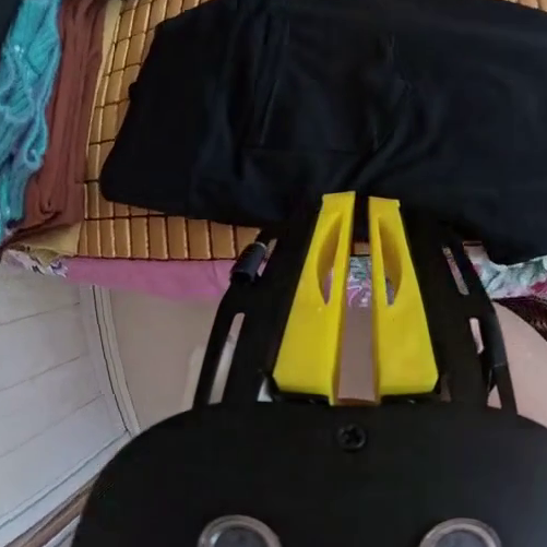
Question: Let me know the depth of pixel <528, 203>. Tell me briefly.
Answer: 18.8 centimetres, roughly.

Question: how far is it the black pants seen at <447, 97> to pixel <157, 8>
Tell me briefly.
Answer: Roughly 36.8 centimetres.

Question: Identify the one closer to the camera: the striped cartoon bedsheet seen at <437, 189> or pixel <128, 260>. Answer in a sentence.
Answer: The camera can't see the striped cartoon bedsheet from here.

